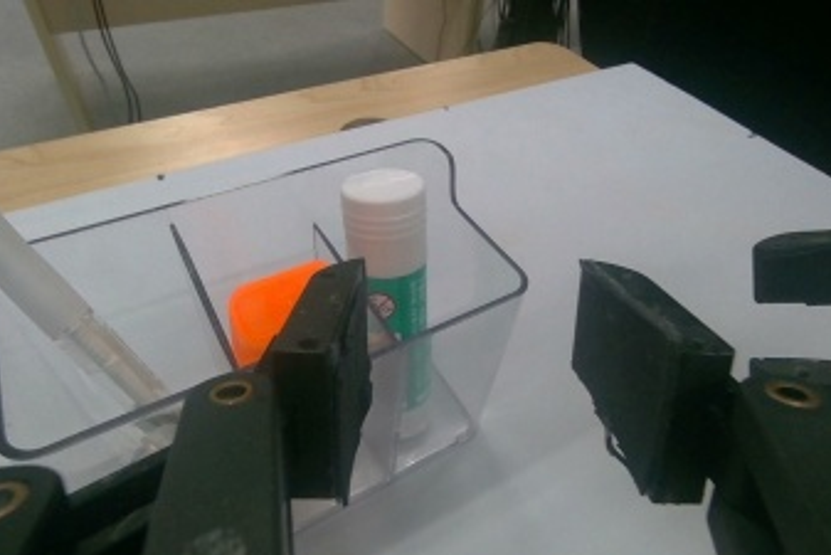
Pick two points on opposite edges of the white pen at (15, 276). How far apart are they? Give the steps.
Real size ≈ 1.1 cm
Opposite edges: (2, 290), (37, 255)
Size in pixels = √((37 - 2)² + (290 - 255)²) = 49 px
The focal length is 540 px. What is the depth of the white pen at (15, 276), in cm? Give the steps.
Depth = focal length × real size / size in pixels = 540 × 1.1 / 49 = 12.1 cm
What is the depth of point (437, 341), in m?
0.14
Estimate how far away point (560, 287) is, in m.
0.28
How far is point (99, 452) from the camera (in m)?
0.10
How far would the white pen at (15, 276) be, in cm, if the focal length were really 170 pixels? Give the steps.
Depth = focal length × real size / size in pixels = 170 × 1.1 / 49 = 3.8 cm
